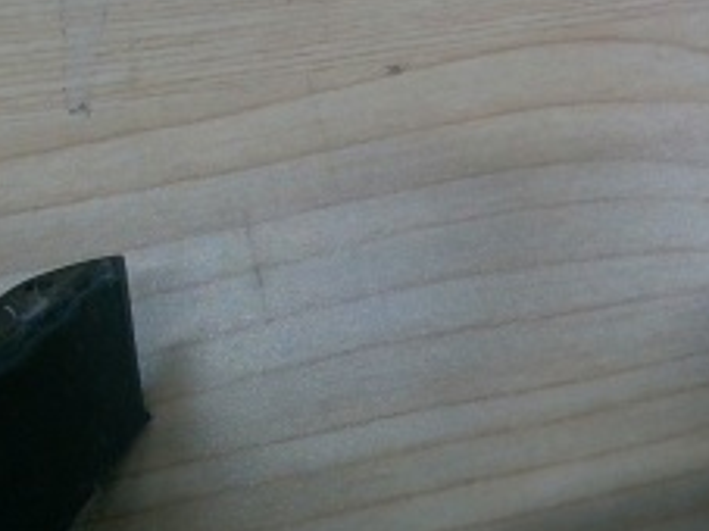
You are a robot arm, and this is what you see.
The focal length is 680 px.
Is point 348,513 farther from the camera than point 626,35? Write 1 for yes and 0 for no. 0
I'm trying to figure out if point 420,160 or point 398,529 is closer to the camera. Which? point 398,529
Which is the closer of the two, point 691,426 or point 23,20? point 691,426
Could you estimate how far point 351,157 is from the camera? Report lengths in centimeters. 11.3 cm
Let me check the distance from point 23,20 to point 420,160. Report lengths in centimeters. 8.0 cm
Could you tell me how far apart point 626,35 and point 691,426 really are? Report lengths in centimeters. 7.1 cm
